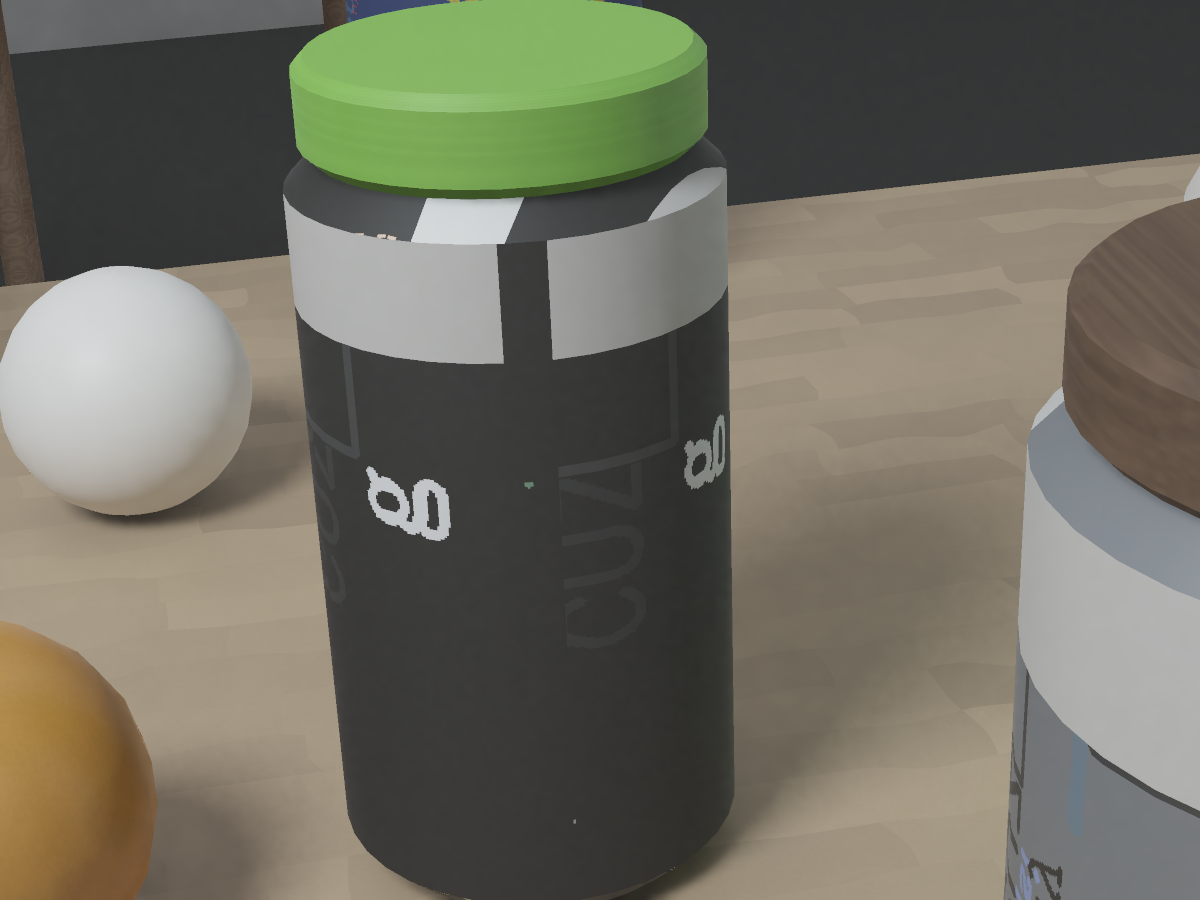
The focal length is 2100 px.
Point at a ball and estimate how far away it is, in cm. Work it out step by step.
Pixel: (125, 390)
Endpoints: (126, 266), (126, 514)
Span in the image = 514 - 266 = 248 px
Real span ≈ 5.5 cm
Depth = focal length × real span / span in the image = 2100 × 5.5 / 248 = 46.6 cm
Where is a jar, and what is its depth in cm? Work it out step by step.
Pixel: (519, 438)
Endpoints: (310, 452), (729, 447)
Span in the image = √((729 - 310)² + (452 - 447)²) = 419 px
Real span ≈ 6.5 cm
Depth = focal length × real span / span in the image = 2100 × 6.5 / 419 = 32.6 cm
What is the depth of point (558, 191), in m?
0.294
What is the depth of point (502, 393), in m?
0.300
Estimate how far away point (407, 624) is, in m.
0.321
